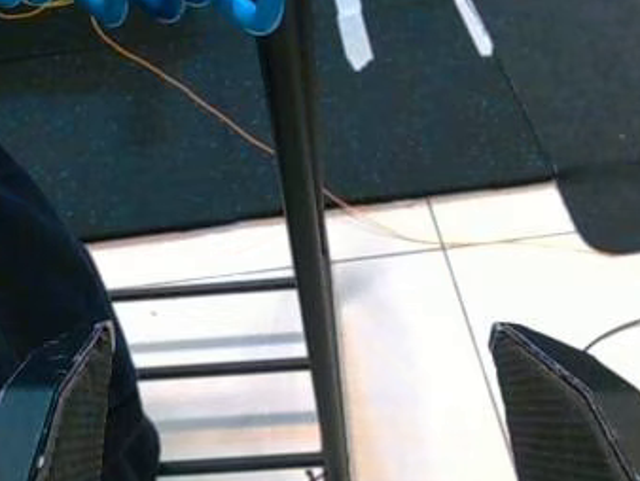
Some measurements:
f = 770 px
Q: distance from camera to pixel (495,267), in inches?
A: Roughly 41.0 inches.
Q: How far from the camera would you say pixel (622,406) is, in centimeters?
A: 9.0 centimeters, roughly.
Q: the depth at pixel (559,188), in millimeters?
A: 1121 millimeters, roughly.
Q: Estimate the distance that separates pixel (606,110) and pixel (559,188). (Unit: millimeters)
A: Close to 179 millimeters.
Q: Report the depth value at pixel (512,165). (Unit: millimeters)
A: Somewhere near 1143 millimeters.
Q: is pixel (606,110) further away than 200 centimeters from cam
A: No
